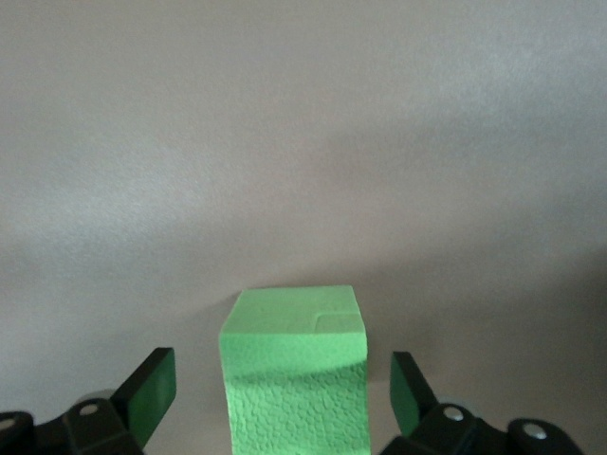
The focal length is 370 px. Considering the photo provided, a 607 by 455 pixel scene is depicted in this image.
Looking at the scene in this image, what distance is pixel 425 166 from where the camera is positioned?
18.9 cm

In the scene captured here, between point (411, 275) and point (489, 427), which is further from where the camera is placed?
point (411, 275)

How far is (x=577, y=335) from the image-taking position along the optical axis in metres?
0.200

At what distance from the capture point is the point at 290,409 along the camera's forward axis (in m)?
0.150

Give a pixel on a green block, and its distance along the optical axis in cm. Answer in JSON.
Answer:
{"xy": [295, 364], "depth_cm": 14.6}

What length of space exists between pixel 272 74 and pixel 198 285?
0.394 feet

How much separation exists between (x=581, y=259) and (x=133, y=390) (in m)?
0.219

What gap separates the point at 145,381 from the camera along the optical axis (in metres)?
0.124

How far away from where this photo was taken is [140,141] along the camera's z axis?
19.4 cm

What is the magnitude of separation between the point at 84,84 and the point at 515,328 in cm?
26.6

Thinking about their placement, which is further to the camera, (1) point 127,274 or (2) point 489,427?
(1) point 127,274

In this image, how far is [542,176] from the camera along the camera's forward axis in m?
0.187

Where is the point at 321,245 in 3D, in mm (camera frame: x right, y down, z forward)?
(8, 7, 199)

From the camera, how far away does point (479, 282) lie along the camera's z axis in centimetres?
19.8

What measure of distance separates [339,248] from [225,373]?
0.281ft

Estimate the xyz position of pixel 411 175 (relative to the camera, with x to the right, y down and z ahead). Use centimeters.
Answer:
(5.4, -2.9, 19.0)

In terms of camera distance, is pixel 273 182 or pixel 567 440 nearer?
pixel 567 440

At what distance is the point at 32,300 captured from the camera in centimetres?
21.3
